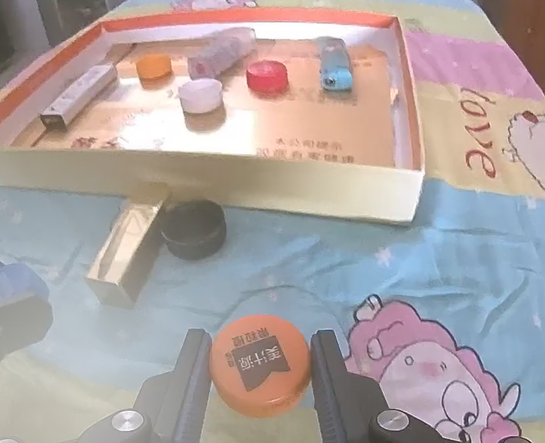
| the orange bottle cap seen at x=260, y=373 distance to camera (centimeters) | 11 |
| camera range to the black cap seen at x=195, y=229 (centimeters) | 19 |
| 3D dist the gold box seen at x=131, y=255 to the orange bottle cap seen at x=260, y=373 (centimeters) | 9 |
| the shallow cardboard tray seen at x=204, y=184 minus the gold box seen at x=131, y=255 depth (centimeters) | 3 |
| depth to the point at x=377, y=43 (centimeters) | 33 |
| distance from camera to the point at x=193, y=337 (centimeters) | 11 |
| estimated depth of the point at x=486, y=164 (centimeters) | 23 |
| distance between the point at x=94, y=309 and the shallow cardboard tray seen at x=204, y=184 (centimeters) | 8 |
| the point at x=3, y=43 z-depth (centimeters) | 222 |
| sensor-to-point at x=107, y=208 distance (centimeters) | 21 |
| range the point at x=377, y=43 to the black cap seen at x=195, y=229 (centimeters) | 25 |
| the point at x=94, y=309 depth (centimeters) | 17 |
